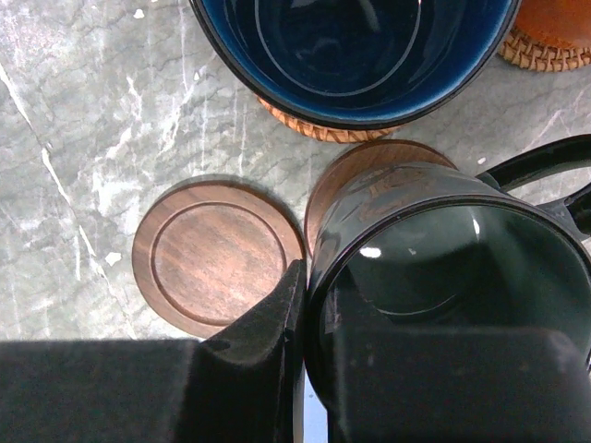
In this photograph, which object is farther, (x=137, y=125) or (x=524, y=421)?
(x=137, y=125)

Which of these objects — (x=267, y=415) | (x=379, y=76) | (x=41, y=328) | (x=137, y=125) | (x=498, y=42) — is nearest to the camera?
(x=267, y=415)

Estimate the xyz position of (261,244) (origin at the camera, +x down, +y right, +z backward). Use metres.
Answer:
(0.012, -0.017, -0.212)

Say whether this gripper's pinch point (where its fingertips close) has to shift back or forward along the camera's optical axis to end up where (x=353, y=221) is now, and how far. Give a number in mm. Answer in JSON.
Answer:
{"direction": "back", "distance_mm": 23}

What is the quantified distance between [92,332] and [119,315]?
0.019 m

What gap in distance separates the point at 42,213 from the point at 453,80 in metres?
0.209

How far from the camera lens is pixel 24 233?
8.72 inches

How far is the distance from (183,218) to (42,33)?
0.339ft

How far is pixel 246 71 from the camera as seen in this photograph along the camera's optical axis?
106 millimetres

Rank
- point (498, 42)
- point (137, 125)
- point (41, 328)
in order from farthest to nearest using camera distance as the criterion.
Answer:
1. point (41, 328)
2. point (137, 125)
3. point (498, 42)

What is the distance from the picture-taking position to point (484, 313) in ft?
0.496

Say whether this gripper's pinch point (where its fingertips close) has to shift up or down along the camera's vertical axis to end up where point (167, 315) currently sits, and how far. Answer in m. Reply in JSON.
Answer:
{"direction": "down", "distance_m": 0.033}

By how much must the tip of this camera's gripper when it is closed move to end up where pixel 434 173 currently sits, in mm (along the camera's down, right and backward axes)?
(-35, 38, 12)

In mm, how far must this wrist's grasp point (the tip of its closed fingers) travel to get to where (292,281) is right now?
31

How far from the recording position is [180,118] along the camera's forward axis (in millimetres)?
201

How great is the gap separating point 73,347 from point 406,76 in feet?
0.517

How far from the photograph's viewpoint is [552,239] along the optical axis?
0.367ft

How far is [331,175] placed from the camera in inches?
7.81

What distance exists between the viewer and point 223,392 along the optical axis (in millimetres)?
41

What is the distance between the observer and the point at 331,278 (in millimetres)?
106

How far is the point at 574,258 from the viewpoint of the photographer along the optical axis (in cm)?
10.9

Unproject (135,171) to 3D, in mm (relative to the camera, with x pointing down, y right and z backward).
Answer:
(-25, -80, -210)

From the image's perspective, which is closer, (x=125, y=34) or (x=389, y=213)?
(x=389, y=213)

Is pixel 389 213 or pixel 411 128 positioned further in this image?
pixel 411 128

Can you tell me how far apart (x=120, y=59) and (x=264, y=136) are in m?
0.074

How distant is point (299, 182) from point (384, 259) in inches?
2.55

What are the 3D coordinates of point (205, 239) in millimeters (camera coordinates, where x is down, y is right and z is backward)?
(9, -46, -213)
